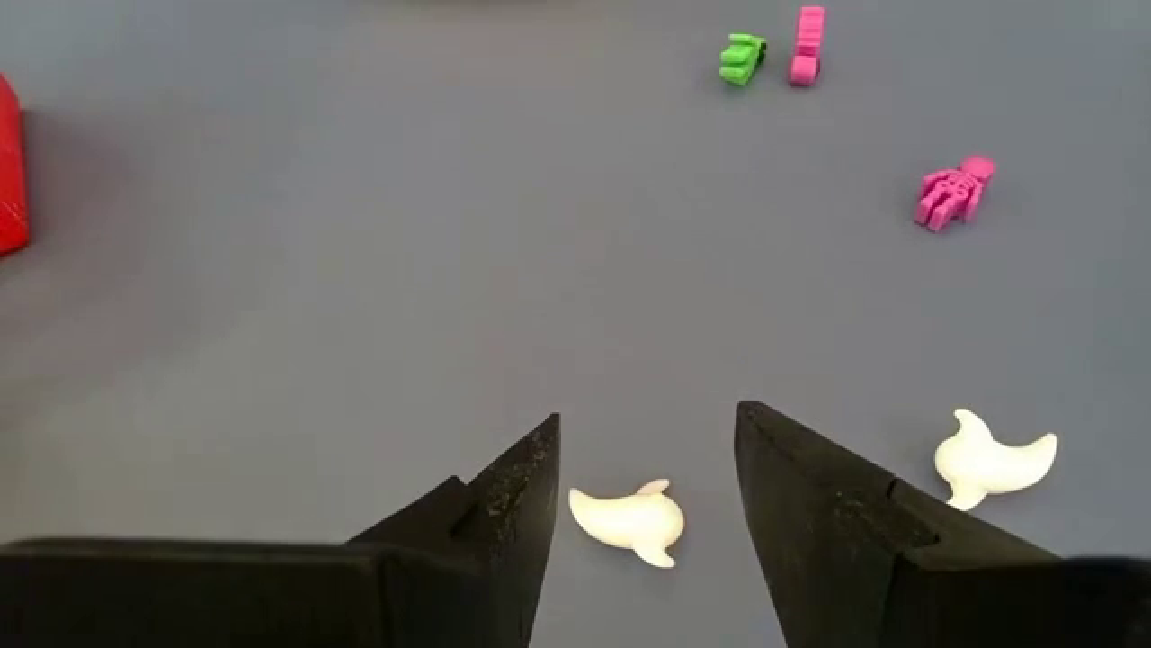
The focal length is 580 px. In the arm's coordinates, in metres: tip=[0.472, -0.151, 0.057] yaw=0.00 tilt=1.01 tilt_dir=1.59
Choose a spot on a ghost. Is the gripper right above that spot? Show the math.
Ghost: at (628, 522)
Where the gripper would land: (625, 522)
Offset right in the image ≈ 0.000 m
Offset up in the image ≈ 0.000 m
Image right, in the arm's axes = (cos(yaw), sin(yaw)) = (cos(0.00), sin(0.00)) = (1.000, 0.000)
Image up, in the arm's axes = (-sin(yaw), cos(yaw)) = (0.000, 1.000)
Move = offset right * image right + offset up * image up = 0.000 * (1.000, 0.000) + 0.000 * (0.000, 1.000) = (0.000, 0.000) m
Target = tip + move = (0.472, -0.151) + (0.000, 0.000) = (0.472, -0.151) m
Length of the move = sqrt(0.000^2 + 0.000^2) = 0.000 m
Lined up (within 0.02 m)? 0.000 < 0.02, so yes
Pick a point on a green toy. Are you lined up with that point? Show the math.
Green toy: at (741, 58)
Where the gripper would land: (625, 522)
Offset right in the image ≈ 0.059 m
Offset up in the image ≈ 0.197 m
Image right, in the arm's axes = (cos(yaw), sin(yaw)) = (cos(0.00), sin(0.00)) = (1.000, 0.000)
Image up, in the arm's axes = (-sin(yaw), cos(yaw)) = (0.000, 1.000)
Move = offset right * image right + offset up * image up = 0.059 * (1.000, 0.000) + 0.197 * (0.000, 1.000) = (0.059, 0.197) m
Target = tip + move = (0.472, -0.151) + (0.059, 0.197) = (0.531, 0.046) m
Length of the move = sqrt(0.059^2 + 0.197^2) = 0.206 m
Lined up (within 0.02 m)? 0.206 >= 0.02, so no
